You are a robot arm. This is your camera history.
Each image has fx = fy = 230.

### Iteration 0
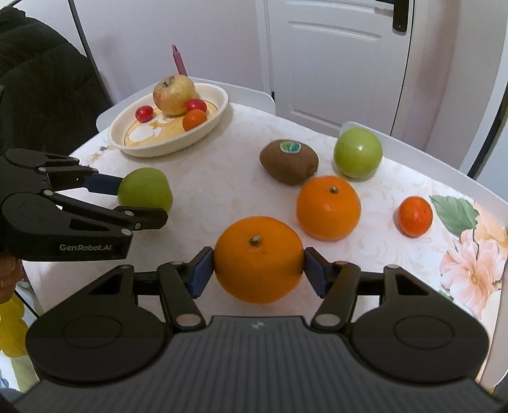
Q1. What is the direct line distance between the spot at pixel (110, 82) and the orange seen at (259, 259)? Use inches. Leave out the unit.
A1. 36.3

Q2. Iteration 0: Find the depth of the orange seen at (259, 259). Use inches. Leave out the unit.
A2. 4.8

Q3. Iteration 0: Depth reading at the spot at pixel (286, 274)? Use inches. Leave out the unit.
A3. 4.8


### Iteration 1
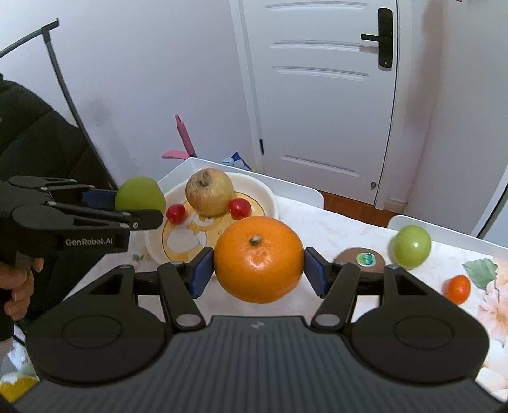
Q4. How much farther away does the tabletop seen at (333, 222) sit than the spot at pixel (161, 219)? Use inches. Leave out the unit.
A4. 5.0

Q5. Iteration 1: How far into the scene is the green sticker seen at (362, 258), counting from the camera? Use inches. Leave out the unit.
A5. 9.7

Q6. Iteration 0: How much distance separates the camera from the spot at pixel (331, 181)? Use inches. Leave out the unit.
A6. 7.7


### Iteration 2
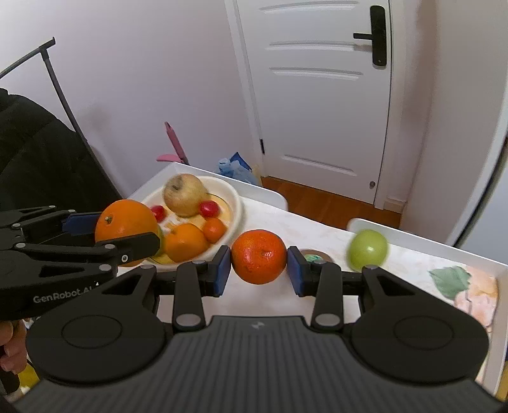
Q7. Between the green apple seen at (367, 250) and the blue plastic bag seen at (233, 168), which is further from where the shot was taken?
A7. blue plastic bag

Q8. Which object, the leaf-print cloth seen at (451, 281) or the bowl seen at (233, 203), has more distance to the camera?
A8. bowl

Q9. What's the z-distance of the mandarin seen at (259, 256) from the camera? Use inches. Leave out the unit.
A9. 5.2

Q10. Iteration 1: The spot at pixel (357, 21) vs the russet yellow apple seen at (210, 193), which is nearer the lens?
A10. russet yellow apple seen at (210, 193)

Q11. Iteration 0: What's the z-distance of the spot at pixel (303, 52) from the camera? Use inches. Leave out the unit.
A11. 42.6


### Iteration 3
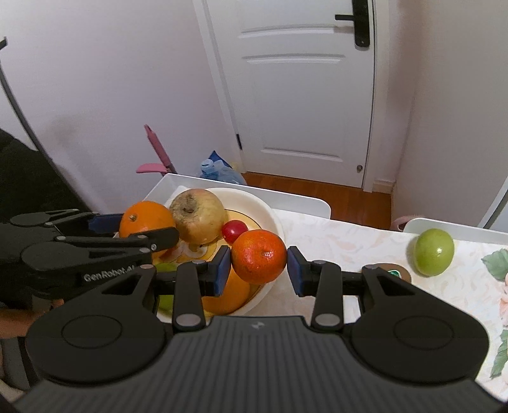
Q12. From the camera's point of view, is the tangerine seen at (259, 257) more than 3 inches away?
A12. Yes.

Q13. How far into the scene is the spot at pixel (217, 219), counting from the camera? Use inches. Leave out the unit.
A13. 11.2

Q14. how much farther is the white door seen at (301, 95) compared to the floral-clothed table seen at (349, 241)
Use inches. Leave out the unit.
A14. 31.3

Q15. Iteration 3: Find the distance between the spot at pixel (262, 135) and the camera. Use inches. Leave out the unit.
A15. 53.3

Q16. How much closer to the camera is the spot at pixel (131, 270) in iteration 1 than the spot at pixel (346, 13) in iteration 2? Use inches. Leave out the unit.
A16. 25.9

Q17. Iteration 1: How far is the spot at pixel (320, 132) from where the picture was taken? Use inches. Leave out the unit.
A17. 48.7

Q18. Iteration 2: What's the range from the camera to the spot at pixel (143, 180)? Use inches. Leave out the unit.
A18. 37.2

